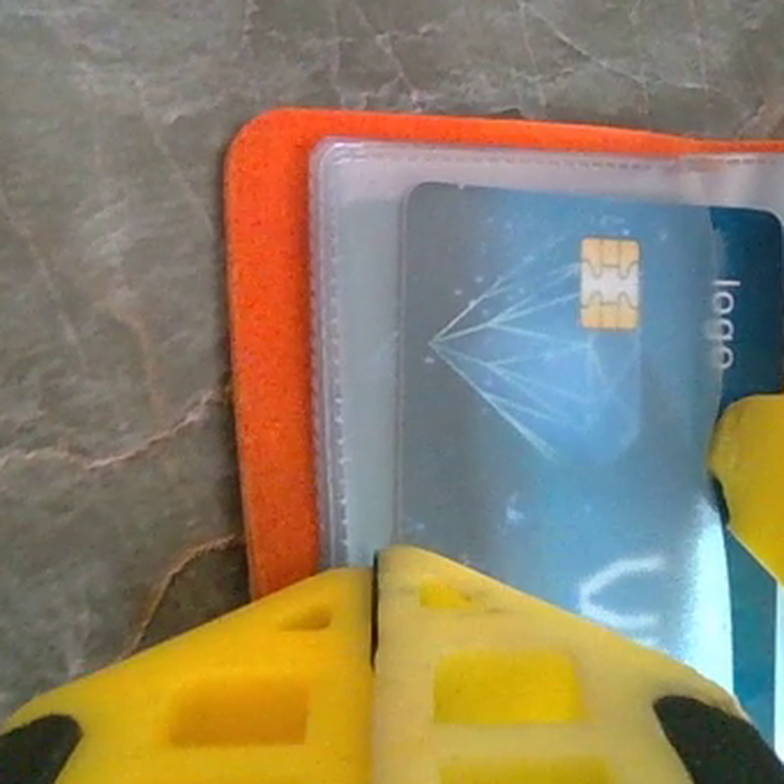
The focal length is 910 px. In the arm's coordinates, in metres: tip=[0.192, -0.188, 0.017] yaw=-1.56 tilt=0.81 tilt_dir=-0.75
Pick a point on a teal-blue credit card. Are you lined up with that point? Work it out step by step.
Teal-blue credit card: at (575, 404)
Spot straight below the gripper: (341, 583)
Error right in the image ≈ 0.028 m
Error up in the image ≈ 0.019 m
Image right, in the arm's axes = (cos(yaw), sin(yaw)) = (cos(-1.56), sin(-1.56)) = (0.011, -1.000)
Image up, in the arm's axes = (-sin(yaw), cos(yaw)) = (1.000, 0.011)
Move = error right × image right + error up × image up = 0.028 × (0.011, -1.000) + 0.019 × (1.000, 0.011) = (0.019, -0.028) m
New position = tip + move = (0.192, -0.188) + (0.019, -0.028) = (0.211, -0.216) m
Length of the move = √(0.019² + (-0.028)²) = 0.034 m
Lined up (within 0.02 m)? 0.034 ≥ 0.02, so no
